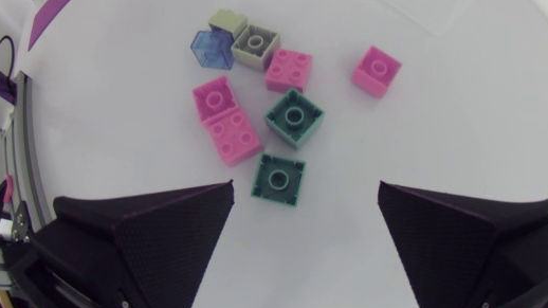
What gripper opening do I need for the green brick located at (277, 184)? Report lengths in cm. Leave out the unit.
3.1

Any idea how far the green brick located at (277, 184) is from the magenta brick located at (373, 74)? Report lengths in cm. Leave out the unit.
11.5

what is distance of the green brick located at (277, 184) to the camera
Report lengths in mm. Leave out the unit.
161

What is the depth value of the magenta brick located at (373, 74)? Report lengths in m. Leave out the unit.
0.190

